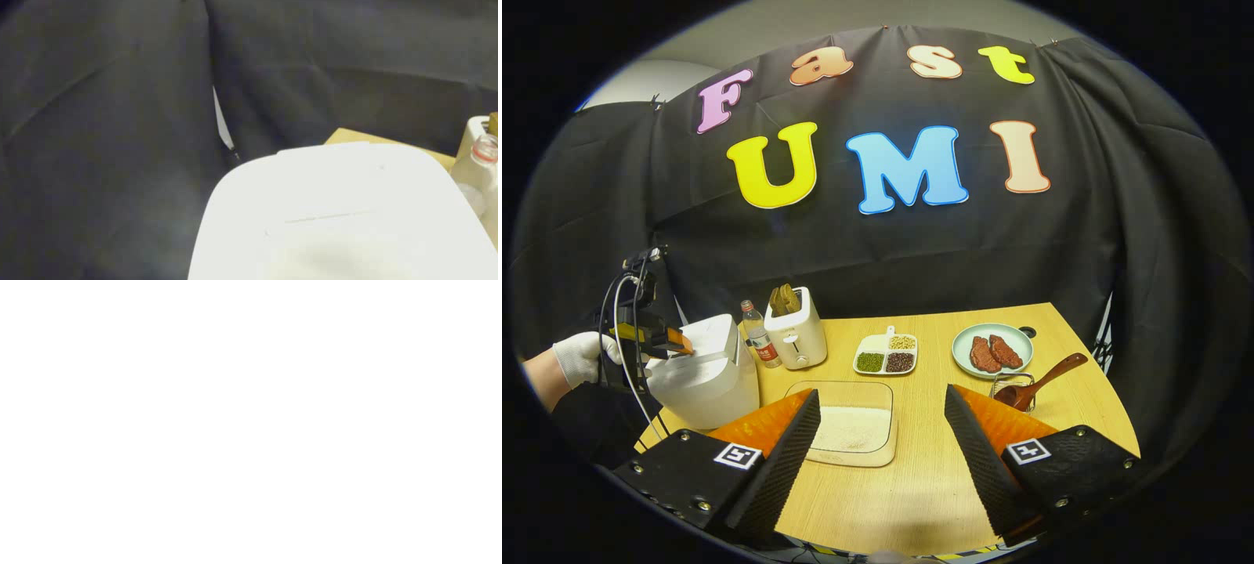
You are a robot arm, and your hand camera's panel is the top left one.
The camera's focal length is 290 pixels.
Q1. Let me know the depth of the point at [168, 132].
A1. I'd estimate 70.2 cm.

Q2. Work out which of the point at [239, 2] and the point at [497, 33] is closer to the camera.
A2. Should be the point at [497, 33].

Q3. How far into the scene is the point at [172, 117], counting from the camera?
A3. 70.0 cm from the camera.

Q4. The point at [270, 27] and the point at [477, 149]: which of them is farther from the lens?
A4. The point at [270, 27], it's more distant.

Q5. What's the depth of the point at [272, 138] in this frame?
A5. About 82.2 cm from the camera.

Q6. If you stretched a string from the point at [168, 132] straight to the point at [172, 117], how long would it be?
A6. Somewhere around 3.9 cm.

